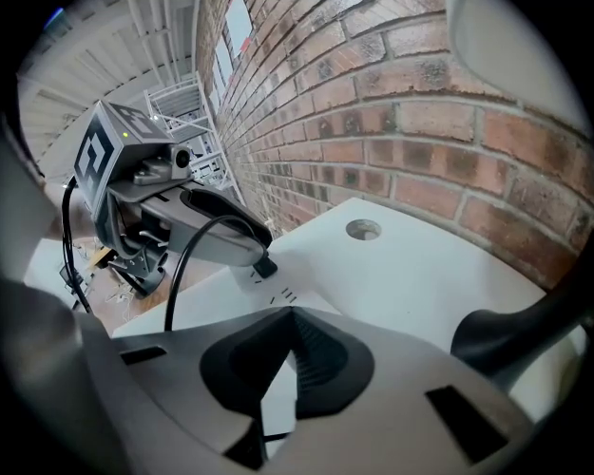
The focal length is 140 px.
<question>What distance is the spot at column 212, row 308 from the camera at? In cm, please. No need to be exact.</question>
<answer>roughly 16 cm</answer>
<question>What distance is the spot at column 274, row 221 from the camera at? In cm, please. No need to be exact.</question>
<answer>roughly 100 cm</answer>
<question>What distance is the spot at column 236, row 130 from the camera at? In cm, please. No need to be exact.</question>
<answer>roughly 76 cm</answer>
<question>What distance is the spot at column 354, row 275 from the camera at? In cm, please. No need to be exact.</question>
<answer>roughly 16 cm</answer>
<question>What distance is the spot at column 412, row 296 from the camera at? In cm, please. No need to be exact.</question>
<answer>roughly 12 cm</answer>
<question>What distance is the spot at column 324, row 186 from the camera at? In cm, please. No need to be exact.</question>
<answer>roughly 39 cm</answer>
